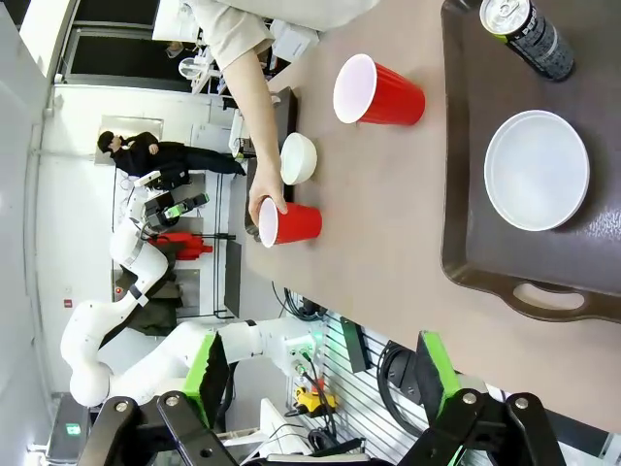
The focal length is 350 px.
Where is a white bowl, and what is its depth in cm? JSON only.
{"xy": [298, 154], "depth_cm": 71.3}
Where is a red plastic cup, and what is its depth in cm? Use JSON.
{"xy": [372, 94], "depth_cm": 40.7}
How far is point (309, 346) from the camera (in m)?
0.989
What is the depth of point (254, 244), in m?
1.070
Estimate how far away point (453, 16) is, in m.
0.383
